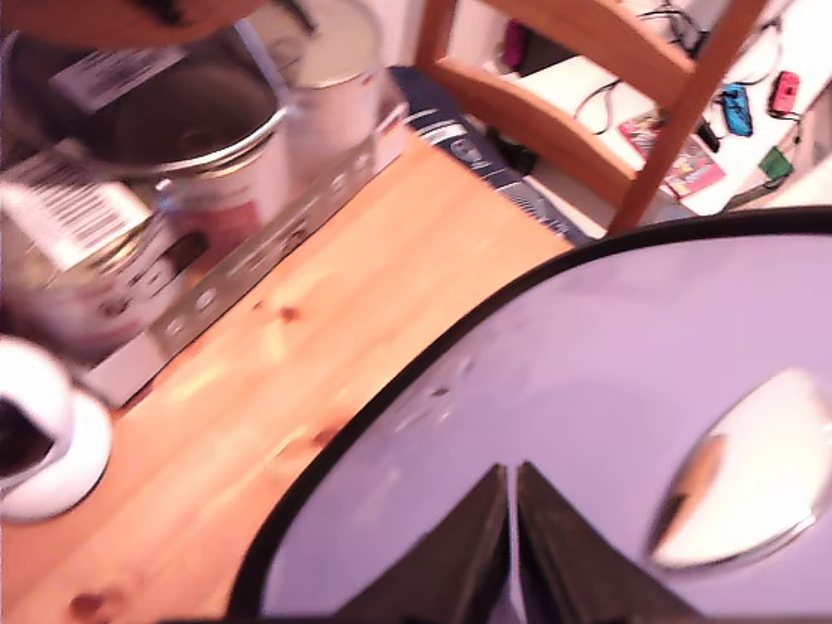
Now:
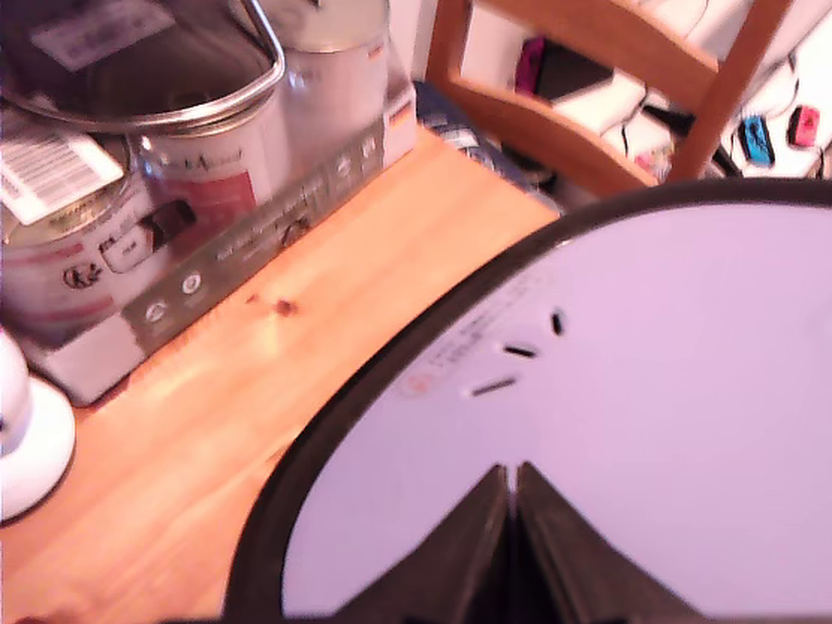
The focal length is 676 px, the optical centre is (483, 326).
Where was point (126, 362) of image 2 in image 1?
[151, 370]
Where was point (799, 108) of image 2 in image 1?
[781, 74]
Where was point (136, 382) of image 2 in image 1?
[160, 385]
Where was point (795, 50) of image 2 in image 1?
[781, 12]
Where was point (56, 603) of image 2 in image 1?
[106, 581]
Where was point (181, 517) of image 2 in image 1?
[207, 505]
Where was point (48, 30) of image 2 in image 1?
[66, 69]
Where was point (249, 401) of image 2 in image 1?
[260, 402]
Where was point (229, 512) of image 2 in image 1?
[248, 501]
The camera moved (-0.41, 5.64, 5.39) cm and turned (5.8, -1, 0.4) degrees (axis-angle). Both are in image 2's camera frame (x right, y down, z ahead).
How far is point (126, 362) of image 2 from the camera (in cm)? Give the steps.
Same point in image 1: (151, 370)
Lens distortion: small
Without the rotation = (151, 370) rotated by (-5.8, 1, -0.4) degrees = (162, 441)
Disparity in y = 441 - 362 = 79 px
Pixels from centre = 441 - 326 = 115 px
Depth = (focal length * move down - pixels from centre * move ahead) / disparity = (676 * 5.64 - 115 * 5.39) / 79 = (3812.64 - 619.85) / 79 = 3192.79 / 79 = 40.4 cm
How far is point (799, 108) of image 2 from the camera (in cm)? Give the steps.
Same point in image 1: (781, 74)
Lens distortion: small
Without the rotation = (781, 74) rotated by (-5.8, 1, -0.4) degrees = (784, 146)
Disparity in y = 146 - 108 = 38 px
Pixels from centre = 146 - 326 = -180 px
Depth = (focal length * move down - pixels from centre * move ahead) / disparity = (676 * 5.64 - (-180) * 5.39) / 38 = (3812.64 - (-970.2)) / 38 = 4782.84 / 38 = 125.9 cm
